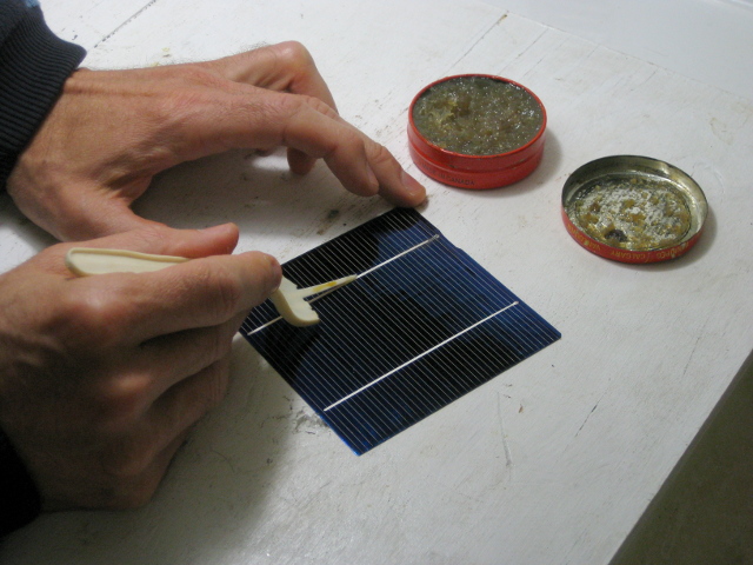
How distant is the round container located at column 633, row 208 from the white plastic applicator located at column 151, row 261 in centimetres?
25.3 cm
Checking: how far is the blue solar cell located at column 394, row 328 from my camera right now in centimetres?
Its depth is about 49.3 cm.
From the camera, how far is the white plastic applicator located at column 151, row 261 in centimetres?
That's 43.0 cm.
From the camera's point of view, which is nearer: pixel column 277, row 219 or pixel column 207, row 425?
Pixel column 207, row 425 is in front.
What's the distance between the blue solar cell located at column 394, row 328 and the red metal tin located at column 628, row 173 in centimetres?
It comes to 16.0 cm.
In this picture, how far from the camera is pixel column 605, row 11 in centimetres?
62.4 cm, roughly.
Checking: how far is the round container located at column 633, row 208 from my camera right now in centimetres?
52.8 cm, roughly.
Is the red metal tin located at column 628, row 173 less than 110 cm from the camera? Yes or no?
Yes.
